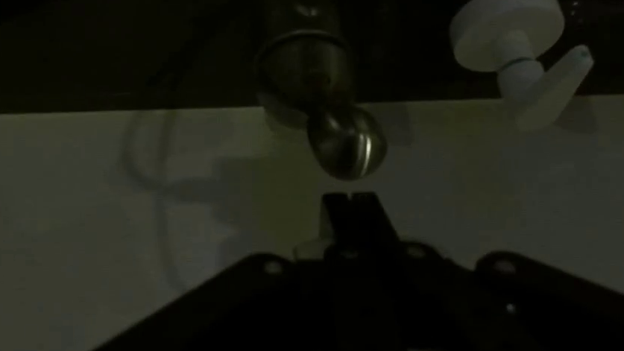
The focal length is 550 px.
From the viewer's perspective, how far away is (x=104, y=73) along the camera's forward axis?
1.202 feet

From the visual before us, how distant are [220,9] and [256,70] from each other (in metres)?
0.139

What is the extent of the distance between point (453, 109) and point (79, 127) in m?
0.260

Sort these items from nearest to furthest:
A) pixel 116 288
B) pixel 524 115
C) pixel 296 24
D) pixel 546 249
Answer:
pixel 296 24 < pixel 524 115 < pixel 116 288 < pixel 546 249

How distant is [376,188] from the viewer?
1.206ft

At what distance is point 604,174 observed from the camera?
395mm

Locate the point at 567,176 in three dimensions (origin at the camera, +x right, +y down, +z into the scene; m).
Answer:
(0.171, 0.001, 0.390)

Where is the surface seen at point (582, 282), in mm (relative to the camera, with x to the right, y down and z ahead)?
(56, 23, 121)

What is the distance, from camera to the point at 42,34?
1.197 feet

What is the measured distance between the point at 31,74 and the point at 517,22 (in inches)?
12.04

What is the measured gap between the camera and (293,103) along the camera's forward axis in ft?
0.822

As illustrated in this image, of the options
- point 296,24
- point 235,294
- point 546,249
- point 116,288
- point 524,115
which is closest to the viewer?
point 235,294

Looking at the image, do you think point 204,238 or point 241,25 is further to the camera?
point 241,25

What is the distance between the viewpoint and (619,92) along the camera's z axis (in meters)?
0.420

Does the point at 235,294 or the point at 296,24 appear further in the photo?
the point at 296,24

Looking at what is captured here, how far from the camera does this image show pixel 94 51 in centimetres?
36.9

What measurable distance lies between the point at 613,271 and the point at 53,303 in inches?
13.78

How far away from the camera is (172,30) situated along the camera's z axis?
380 mm

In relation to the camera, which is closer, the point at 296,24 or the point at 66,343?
the point at 296,24

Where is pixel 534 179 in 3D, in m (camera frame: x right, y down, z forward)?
(0.148, 0.003, 0.386)

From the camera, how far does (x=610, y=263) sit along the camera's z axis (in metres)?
0.371

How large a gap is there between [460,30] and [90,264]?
259 mm

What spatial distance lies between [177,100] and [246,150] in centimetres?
6.0
